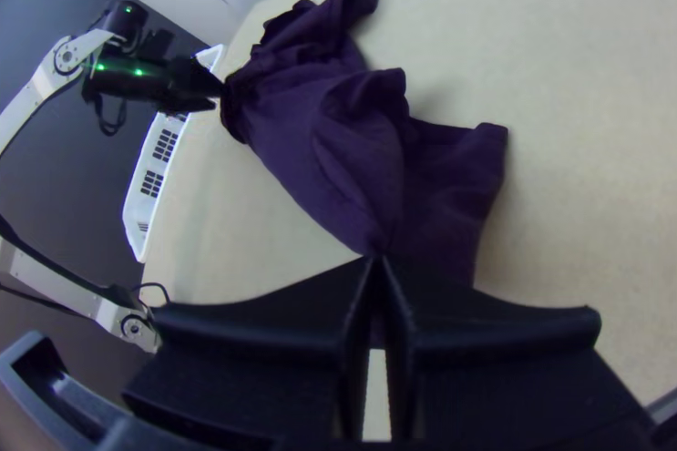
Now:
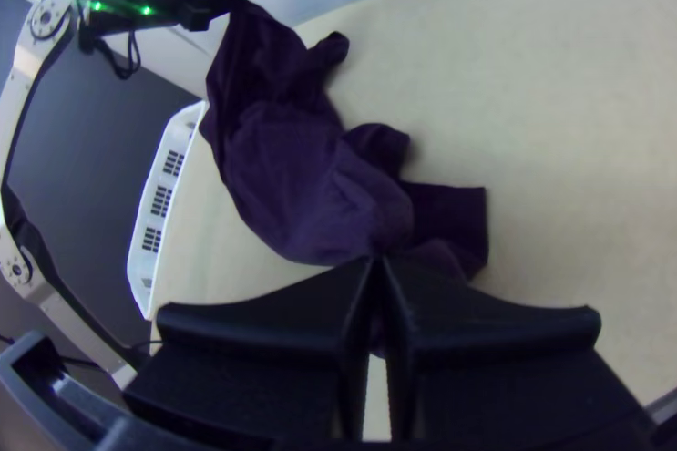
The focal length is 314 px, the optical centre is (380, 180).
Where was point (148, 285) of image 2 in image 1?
[144, 230]
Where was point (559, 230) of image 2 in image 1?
[575, 181]
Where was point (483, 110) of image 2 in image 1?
[509, 66]
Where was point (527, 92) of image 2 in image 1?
[552, 55]
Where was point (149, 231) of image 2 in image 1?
[149, 175]
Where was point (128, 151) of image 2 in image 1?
hidden
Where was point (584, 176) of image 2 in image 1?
[601, 135]
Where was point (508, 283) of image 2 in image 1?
[524, 228]
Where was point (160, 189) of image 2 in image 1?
[165, 134]
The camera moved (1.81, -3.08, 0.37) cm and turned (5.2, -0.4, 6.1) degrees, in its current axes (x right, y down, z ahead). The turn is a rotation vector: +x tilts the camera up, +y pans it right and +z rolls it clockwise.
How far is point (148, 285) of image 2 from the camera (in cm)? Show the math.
Same point in image 1: (144, 230)
Lens distortion: too large to triangulate
Depth by eye ~ 70.2 cm
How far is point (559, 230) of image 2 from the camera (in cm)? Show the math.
Same point in image 1: (575, 181)
Lens distortion: too large to triangulate
Depth by eye ~ 18.9 cm
